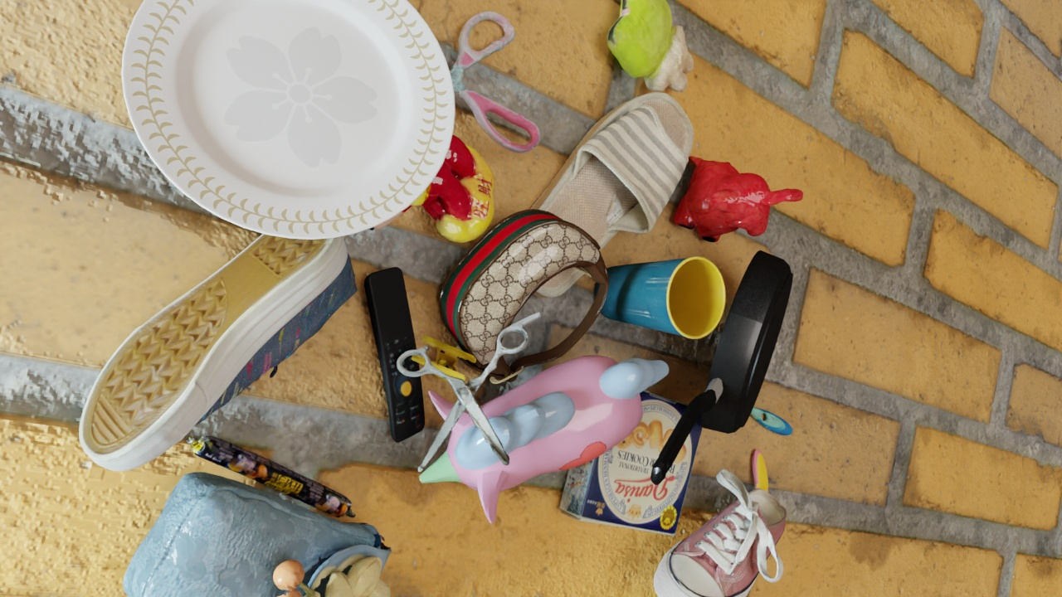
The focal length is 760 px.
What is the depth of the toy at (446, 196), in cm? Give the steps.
Edge pixels: (485, 161), (439, 234)
Actual span across the view ≈ 7.6 cm
Apparent span = √((485 − 439)² + (234 − 161)²) = 86 px
Distance = focal length × actual span ÷ apparent span = 760 × 7.6 ÷ 86 = 67.2 cm
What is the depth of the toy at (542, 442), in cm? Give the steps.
Edge pixels: (459, 482), (657, 359)
Actual span across the view ≈ 20.7 cm
Apparent span = √((657 − 459)² + (482 − 359)²) = 233 px
Distance = focal length × actual span ÷ apparent span = 760 × 20.7 ÷ 233 = 67.5 cm
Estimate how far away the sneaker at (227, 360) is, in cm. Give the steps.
Edge pixels: (80, 444), (344, 243)
Actual span across the view ≈ 25.0 cm
Apparent span = √((344 − 80)² + (444 − 243)²) = 332 px
Distance = focal length × actual span ÷ apparent span = 760 × 25.0 ÷ 332 = 57.2 cm
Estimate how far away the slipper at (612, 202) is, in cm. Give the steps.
Edge pixels: (678, 103), (537, 293)
Actual span across the view ≈ 24.1 cm
Apparent span = √((678 − 537)² + (293 − 103)²) = 237 px
Distance = focal length × actual span ÷ apparent span = 760 × 24.1 ÷ 237 = 77.3 cm
